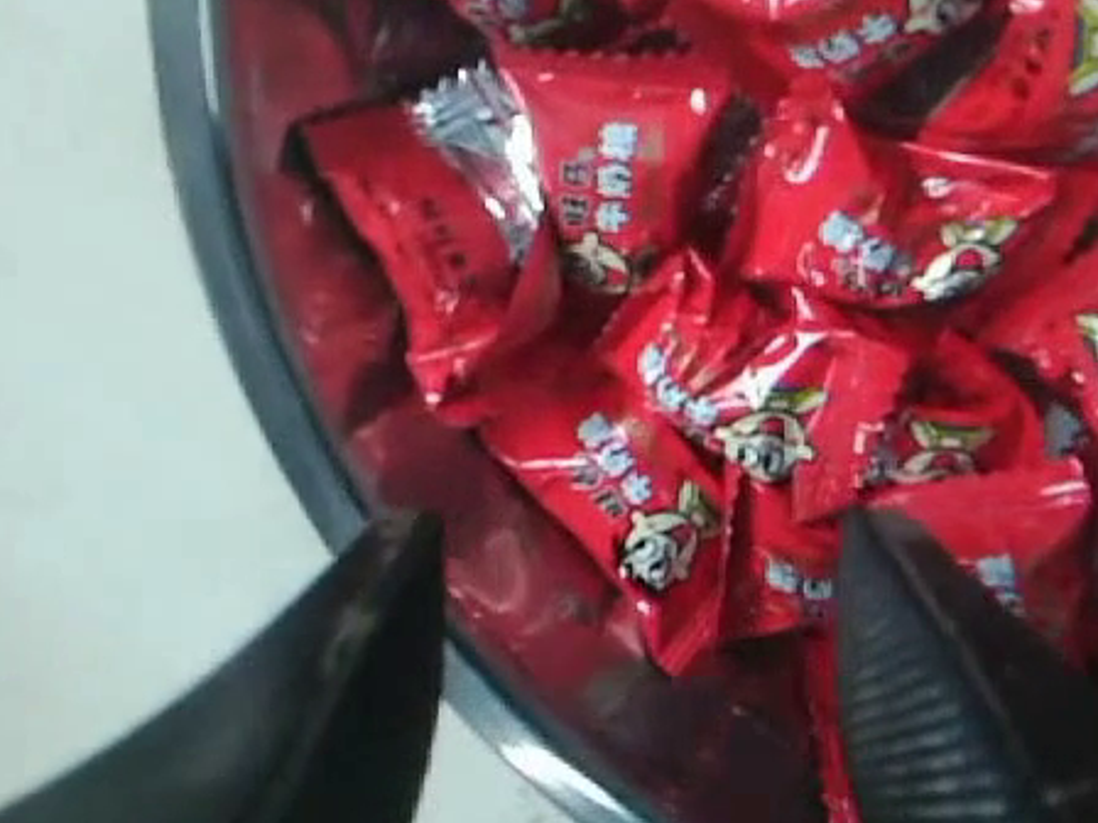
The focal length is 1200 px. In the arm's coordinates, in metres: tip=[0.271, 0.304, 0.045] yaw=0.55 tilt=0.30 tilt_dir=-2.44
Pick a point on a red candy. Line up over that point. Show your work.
Red candy: pixel (611, 471)
Spot straight below the gripper: (716, 435)
Offset right in the image ≈ -0.015 m
Offset up in the image ≈ -0.012 m
Image right, in the arm's axes = (cos(yaw), sin(yaw)) = (cos(0.55), sin(0.55)) = (0.853, 0.523)
Image up, in the arm's axes = (-sin(yaw), cos(yaw)) = (-0.523, 0.853)
Move = offset right × image right + offset up × image up = -0.015 × (0.853, 0.523) + (-0.012) × (-0.523, 0.853) = (-0.007, -0.018) m
Goal = tip + move = (0.271, 0.304) + (-0.007, -0.018) = (0.264, 0.286) m
Length of the move = √((-0.007)² + (-0.018)²) = 0.019 m
Lined up before moving (within 0.02 m)? 0.019 < 0.02, so yes
